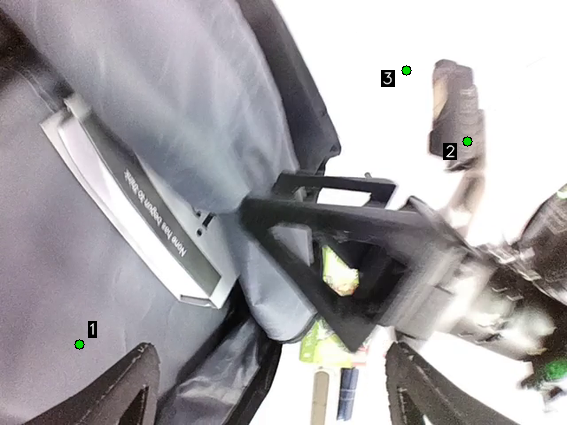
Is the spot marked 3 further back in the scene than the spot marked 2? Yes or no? Yes
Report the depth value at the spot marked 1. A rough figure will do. 135mm
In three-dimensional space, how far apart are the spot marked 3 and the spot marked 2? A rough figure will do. 466mm
